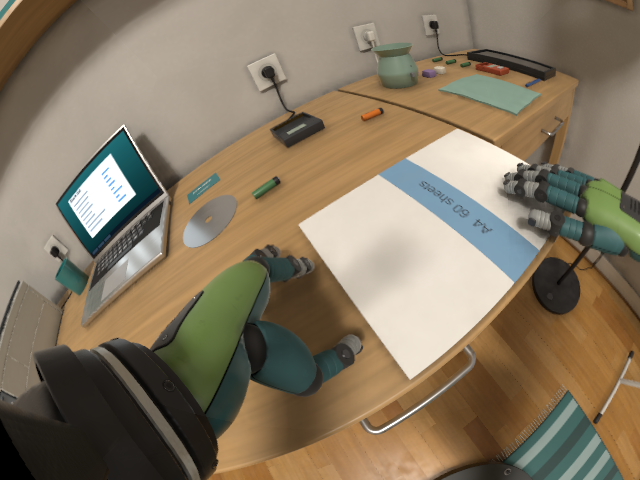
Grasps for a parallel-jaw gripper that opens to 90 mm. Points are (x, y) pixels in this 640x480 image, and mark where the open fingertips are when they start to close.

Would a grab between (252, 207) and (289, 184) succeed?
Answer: No

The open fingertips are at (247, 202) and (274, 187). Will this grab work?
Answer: No

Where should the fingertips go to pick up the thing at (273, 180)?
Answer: [[250, 200], [286, 179]]

